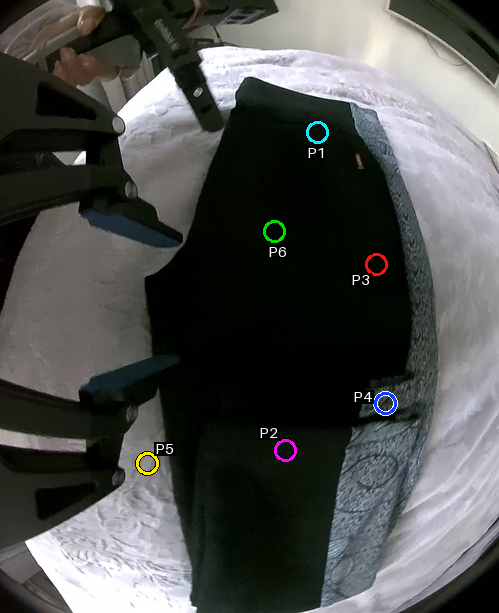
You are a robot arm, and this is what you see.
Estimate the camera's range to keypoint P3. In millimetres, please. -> The distance between the lens and keypoint P3 is 157 mm.
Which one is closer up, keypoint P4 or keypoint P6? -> Out of keypoint P4 and keypoint P6, closest to the camera is keypoint P4.
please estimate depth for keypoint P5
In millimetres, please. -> Seen from the camera, keypoint P5 lies at a depth of 132 mm.
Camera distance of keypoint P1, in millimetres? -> In this image, the depth of keypoint P1 is roughly 203 mm.
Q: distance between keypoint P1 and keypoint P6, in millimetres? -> Taking depth into account, keypoint P1 and keypoint P6 are 154 mm apart.
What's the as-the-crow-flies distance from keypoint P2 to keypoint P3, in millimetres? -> Keypoint P2 and keypoint P3 sit about 147 mm from each other.
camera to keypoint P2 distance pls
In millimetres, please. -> Measured from the camera, keypoint P2 is 126 mm away.
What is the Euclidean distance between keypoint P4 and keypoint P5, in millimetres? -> Between keypoint P4 and keypoint P5, the distance is 171 mm.
